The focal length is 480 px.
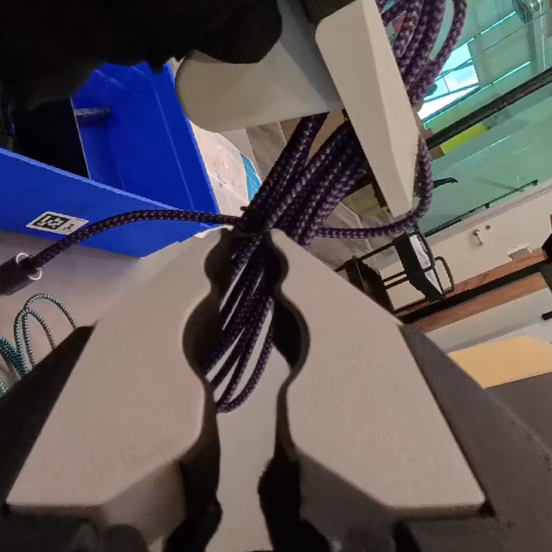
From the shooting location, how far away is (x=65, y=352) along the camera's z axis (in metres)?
0.085

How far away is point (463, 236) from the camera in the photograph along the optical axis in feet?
14.069

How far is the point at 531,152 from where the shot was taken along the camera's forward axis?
14.753 ft

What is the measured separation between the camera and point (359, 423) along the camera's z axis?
0.075 meters

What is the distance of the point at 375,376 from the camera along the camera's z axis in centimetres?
8.4

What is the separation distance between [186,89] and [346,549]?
12.3cm

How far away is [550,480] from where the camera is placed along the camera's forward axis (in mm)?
69

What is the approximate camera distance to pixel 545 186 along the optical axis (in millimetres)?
4010

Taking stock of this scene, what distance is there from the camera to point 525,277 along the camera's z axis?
6.623 feet

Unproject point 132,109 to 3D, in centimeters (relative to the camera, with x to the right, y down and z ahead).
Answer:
(-16.6, -18.9, 54.1)

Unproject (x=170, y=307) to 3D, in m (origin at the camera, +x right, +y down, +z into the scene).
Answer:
(-0.022, 0.007, 0.098)

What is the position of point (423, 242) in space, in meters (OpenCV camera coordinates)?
(0.700, -0.156, 2.371)

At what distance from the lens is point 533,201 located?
4.070 metres
